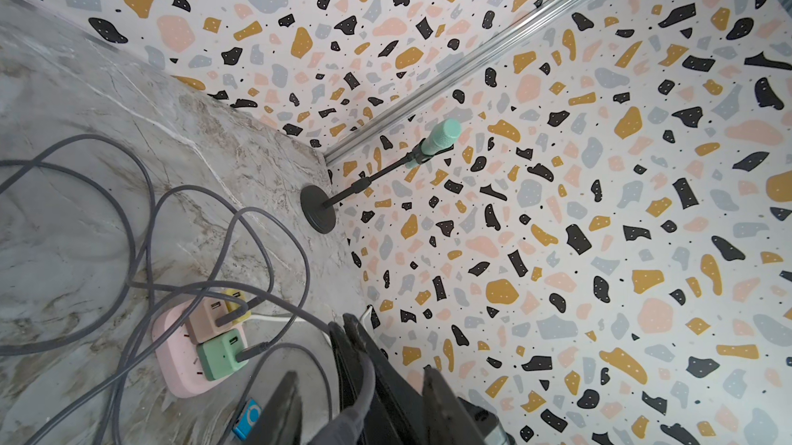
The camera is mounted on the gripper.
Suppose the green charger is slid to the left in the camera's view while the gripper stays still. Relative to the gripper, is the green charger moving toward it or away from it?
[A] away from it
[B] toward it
[A]
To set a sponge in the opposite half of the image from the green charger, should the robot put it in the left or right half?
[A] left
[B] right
[B]
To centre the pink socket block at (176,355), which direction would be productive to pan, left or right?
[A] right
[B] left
[B]
